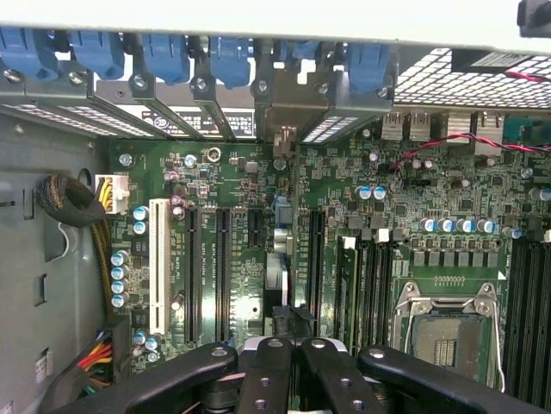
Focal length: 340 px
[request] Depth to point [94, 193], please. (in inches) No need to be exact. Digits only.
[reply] 8
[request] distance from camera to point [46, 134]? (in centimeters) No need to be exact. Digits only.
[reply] 16
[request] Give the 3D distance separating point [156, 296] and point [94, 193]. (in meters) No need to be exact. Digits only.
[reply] 0.07
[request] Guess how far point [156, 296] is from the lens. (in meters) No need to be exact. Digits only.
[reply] 0.22
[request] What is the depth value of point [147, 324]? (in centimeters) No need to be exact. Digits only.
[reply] 22
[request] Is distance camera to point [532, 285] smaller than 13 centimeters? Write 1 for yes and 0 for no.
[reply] 0
